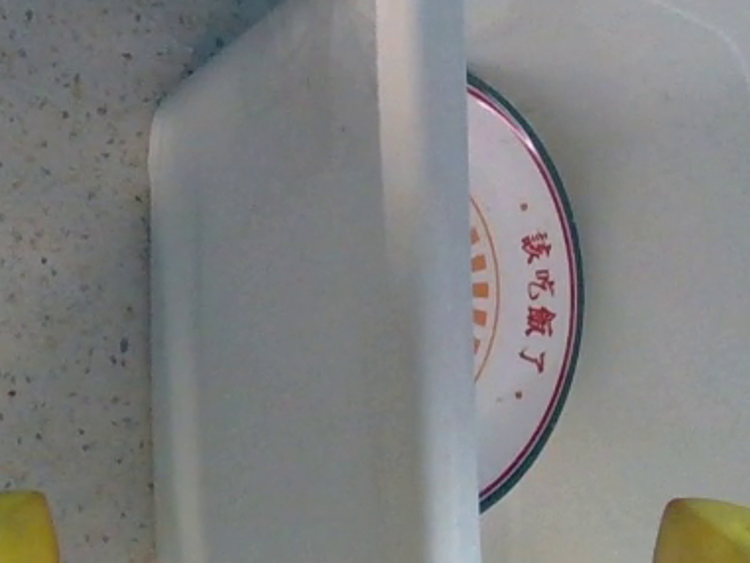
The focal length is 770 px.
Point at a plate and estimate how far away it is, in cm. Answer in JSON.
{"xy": [522, 315], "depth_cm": 33.7}
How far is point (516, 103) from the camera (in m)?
0.34
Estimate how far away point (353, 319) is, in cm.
16.7
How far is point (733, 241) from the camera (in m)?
0.30
